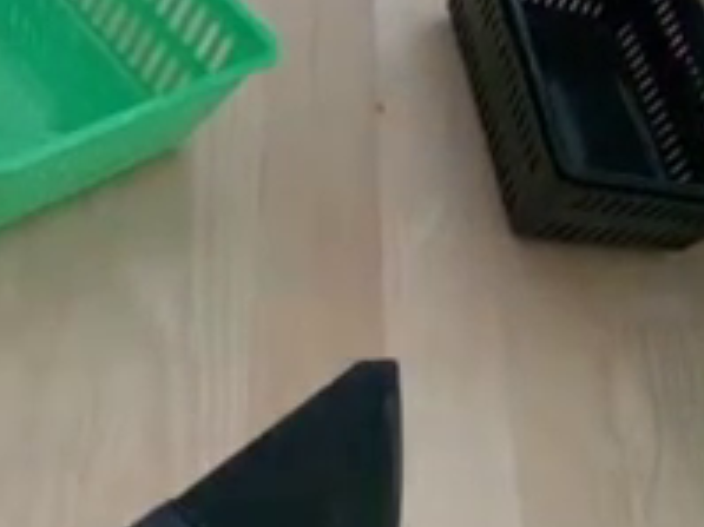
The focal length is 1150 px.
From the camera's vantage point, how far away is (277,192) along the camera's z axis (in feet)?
1.323

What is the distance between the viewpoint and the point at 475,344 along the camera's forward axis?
401 millimetres

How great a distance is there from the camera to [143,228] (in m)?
0.372

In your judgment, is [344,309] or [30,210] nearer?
[30,210]

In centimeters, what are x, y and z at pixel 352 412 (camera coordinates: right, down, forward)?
(0.0, 1.2, 9.2)

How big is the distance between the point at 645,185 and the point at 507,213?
0.057m

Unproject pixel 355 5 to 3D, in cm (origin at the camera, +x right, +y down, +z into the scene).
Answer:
(0.2, -10.7, 47.6)

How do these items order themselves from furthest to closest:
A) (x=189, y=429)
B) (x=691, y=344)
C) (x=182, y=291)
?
1. (x=691, y=344)
2. (x=182, y=291)
3. (x=189, y=429)

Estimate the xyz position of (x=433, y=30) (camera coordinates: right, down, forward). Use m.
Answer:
(0.035, -0.100, 0.488)

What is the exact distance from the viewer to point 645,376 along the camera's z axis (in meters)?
0.426

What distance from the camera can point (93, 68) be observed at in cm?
40.1

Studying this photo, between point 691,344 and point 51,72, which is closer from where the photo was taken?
point 51,72

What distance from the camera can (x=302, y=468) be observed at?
0.268 ft

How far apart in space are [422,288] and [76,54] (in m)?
0.143

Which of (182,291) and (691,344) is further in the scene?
(691,344)

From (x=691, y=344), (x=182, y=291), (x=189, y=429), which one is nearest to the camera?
(x=189, y=429)

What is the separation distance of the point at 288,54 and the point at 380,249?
0.295 feet

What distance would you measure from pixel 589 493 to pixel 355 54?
193 millimetres

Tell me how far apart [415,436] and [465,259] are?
7.9 cm

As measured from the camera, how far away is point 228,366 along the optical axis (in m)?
0.357

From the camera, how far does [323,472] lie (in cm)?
8.1

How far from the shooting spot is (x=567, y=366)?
413mm

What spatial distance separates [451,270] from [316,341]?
0.065 metres
